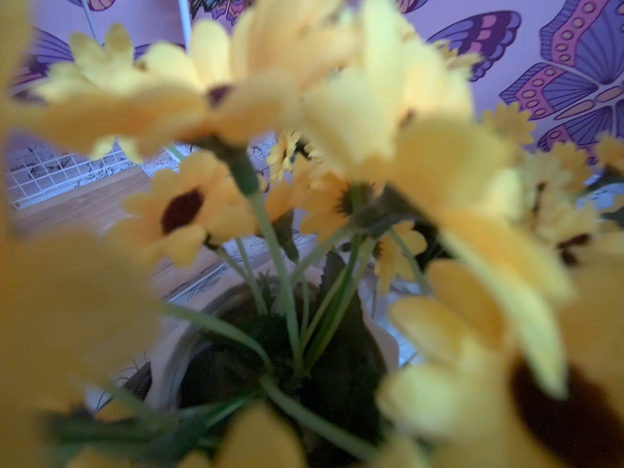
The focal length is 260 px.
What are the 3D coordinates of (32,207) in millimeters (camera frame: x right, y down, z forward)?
(-291, -26, 236)

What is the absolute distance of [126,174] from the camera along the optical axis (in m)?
0.288

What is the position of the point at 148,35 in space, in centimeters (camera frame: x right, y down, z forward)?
(-28.9, -32.8, 42.2)

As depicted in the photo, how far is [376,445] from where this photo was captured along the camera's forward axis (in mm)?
66

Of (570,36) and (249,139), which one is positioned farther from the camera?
(570,36)

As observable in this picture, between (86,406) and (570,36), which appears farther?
(570,36)

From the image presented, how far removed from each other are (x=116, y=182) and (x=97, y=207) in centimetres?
4.3

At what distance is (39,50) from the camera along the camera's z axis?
320mm

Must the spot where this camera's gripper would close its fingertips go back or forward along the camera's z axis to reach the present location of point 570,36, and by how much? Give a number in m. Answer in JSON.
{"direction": "forward", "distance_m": 0.306}

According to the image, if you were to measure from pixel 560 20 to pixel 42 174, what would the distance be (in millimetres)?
715

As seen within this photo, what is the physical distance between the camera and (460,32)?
0.458 meters

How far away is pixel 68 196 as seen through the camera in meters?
0.252

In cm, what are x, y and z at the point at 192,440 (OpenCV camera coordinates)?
(-3.0, 4.8, 6.3)

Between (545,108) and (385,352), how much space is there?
548 mm

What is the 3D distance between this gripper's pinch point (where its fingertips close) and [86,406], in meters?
0.061

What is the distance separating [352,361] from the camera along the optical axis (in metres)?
0.083

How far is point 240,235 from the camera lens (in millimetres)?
80

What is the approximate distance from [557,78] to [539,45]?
0.173 feet

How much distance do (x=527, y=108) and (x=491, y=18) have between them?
0.142 metres

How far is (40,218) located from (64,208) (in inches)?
0.83

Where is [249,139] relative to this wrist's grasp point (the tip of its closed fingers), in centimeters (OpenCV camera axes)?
(-0.2, -6.8, -4.0)

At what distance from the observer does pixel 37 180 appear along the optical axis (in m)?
0.277

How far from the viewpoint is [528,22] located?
16.33 inches
